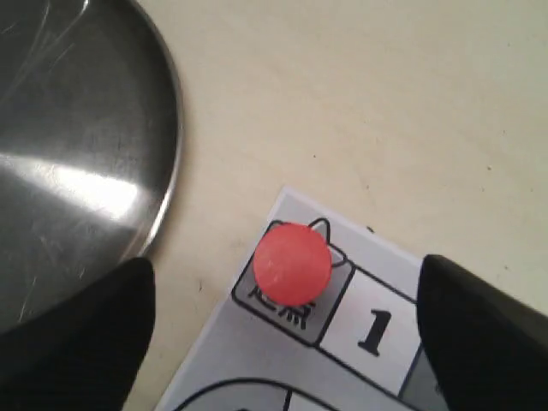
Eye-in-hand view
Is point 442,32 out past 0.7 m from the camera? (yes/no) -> No
